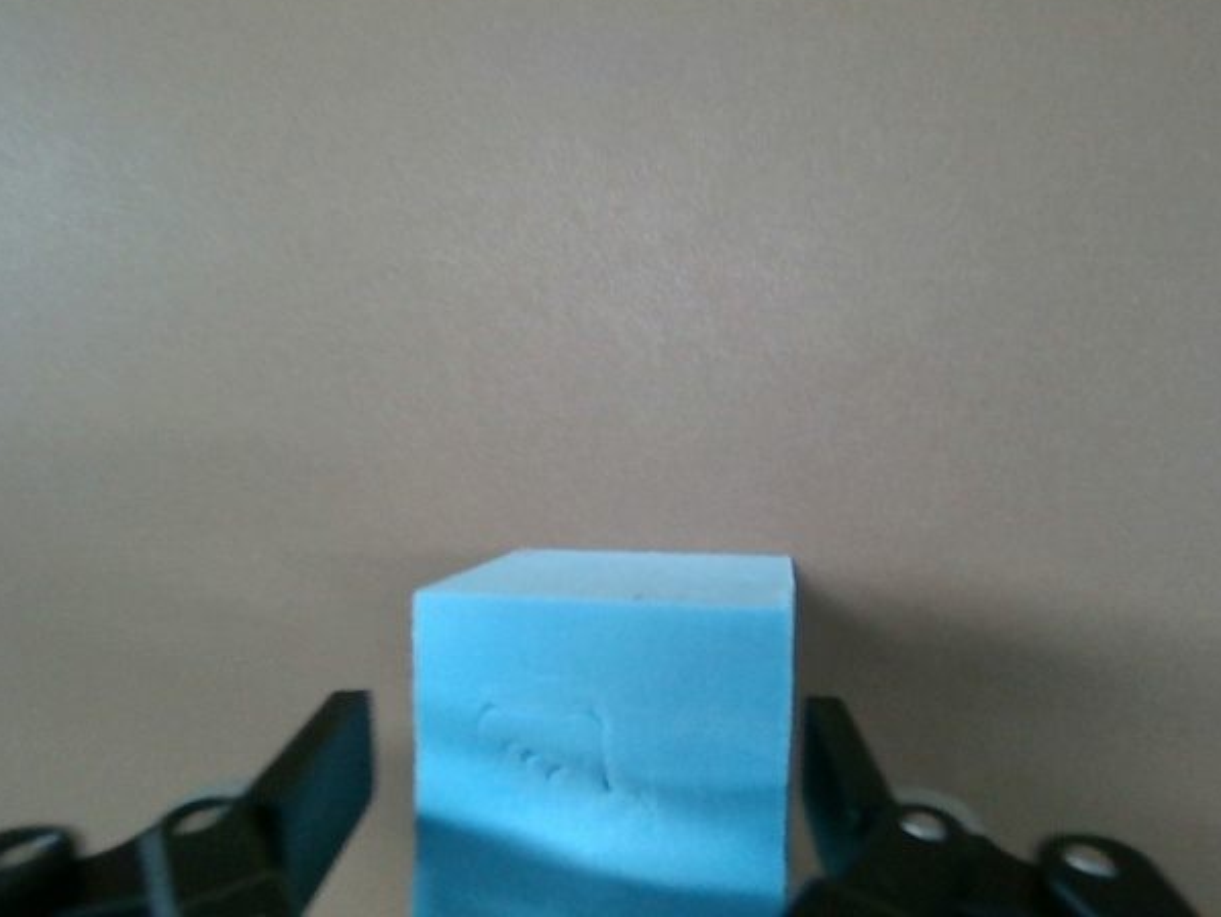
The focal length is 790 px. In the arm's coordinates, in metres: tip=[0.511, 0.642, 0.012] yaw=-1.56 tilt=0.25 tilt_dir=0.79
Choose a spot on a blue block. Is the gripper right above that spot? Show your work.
Blue block: pixel (601, 721)
Spot straight below the gripper: (594, 717)
Gap right in the picture ~ 0.012 m
Gap up in the picture ~ 0.013 m
Picture right, in the arm's axes = (cos(yaw), sin(yaw)) = (cos(-1.56), sin(-1.56)) = (0.011, -1.000)
Picture up, in the arm's axes = (-sin(yaw), cos(yaw)) = (1.000, 0.011)
Move = gap right * picture right + gap up * picture up = 0.012 * (0.011, -1.000) + 0.013 * (1.000, 0.011) = (0.013, -0.012) m
Goal = tip + move = (0.511, 0.642) + (0.013, -0.012) = (0.524, 0.630) m
Length of the move = sqrt(0.013**2 + (-0.012)**2) = 0.018 m
Lined up (within 0.02 m)? 0.018 < 0.02, so yes
